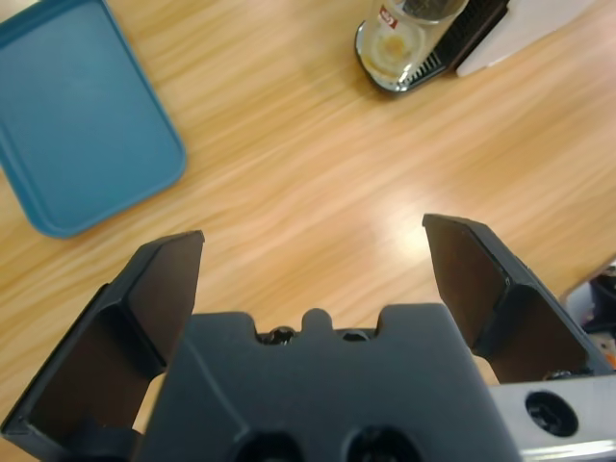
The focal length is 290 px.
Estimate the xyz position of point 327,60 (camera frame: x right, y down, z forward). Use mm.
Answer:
(15, -206, 310)

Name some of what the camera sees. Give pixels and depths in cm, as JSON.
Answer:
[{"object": "flat teal tray", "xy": [82, 126], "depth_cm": 29.1}]

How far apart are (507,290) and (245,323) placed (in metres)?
0.066

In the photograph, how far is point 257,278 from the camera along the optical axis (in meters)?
0.305

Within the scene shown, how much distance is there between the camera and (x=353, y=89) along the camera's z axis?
1.025ft

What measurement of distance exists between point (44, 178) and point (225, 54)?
0.227 meters

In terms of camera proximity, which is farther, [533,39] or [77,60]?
[533,39]

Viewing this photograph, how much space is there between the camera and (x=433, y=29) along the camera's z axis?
218 millimetres

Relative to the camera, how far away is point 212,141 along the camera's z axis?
0.302m

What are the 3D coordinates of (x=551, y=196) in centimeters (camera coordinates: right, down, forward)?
(27.6, -6.1, 32.8)

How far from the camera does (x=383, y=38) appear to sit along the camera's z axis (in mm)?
239

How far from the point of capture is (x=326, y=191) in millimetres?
310

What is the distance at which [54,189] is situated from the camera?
289 mm

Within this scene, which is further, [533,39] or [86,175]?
[533,39]

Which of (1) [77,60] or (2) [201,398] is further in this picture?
(1) [77,60]

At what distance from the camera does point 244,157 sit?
30.4 centimetres

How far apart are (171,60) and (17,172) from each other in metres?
0.197

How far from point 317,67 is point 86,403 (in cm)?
34.3
